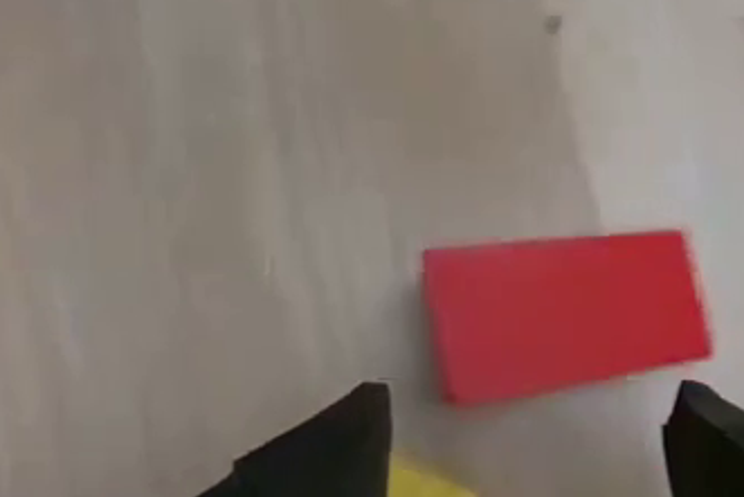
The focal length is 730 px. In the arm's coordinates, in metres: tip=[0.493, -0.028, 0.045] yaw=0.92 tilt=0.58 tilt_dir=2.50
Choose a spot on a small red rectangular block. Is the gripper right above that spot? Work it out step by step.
Small red rectangular block: at (567, 315)
Where the gripper would land: (523, 420)
Offset right in the image ≈ 0.008 m
Offset up in the image ≈ 0.020 m
Image right, in the arm's axes = (cos(yaw), sin(yaw)) = (cos(0.92), sin(0.92)) = (0.606, 0.796)
Image up, in the arm's axes = (-sin(yaw), cos(yaw)) = (-0.796, 0.606)
Move = offset right × image right + offset up × image up = 0.008 × (0.606, 0.796) + 0.020 × (-0.796, 0.606) = (-0.011, 0.018) m
New position = tip + move = (0.493, -0.028) + (-0.011, 0.018) = (0.482, -0.010) m
Length of the move = √((-0.011)² + 0.018²) = 0.021 m
Lined up (within 0.02 m)? 0.021 ≥ 0.02, so no
